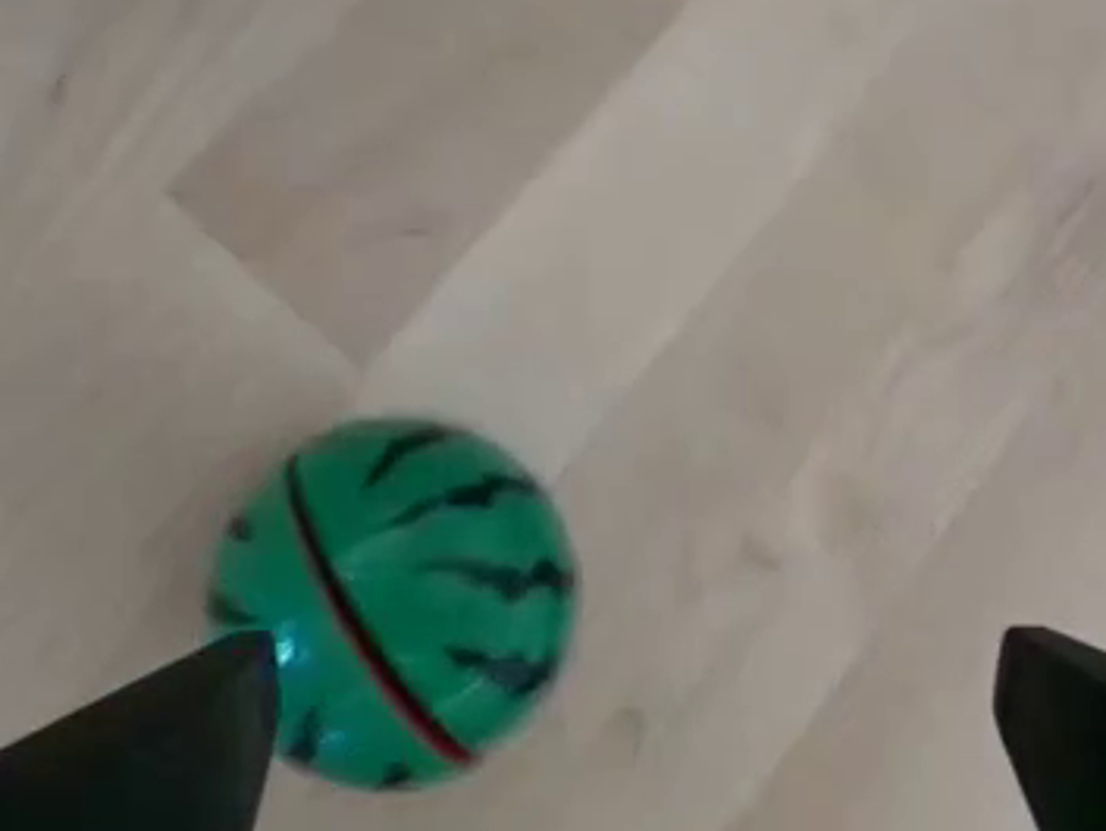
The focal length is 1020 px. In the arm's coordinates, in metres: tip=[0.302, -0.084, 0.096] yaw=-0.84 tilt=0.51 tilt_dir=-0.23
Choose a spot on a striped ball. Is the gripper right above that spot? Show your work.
Striped ball: pixel (396, 559)
Where the gripper would land: (471, 598)
Error right in the picture ≈ -0.012 m
Error up in the picture ≈ 0.006 m
Picture right, in the arm's axes = (cos(yaw), sin(yaw)) = (cos(-0.84), sin(-0.84)) = (0.667, -0.745)
Picture up, in the arm's axes = (-sin(yaw), cos(yaw)) = (0.745, 0.667)
Move = error right * picture right + error up * picture up = -0.012 * (0.667, -0.745) + 0.006 * (0.745, 0.667) = (-0.004, 0.013) m
Goal = tip + move = (0.302, -0.084) + (-0.004, 0.013) = (0.298, -0.071) m
Distance to move = sqrt((-0.004)^2 + 0.013^2) = 0.014 m
Lined up (within 0.02 m)? 0.014 < 0.02, so yes
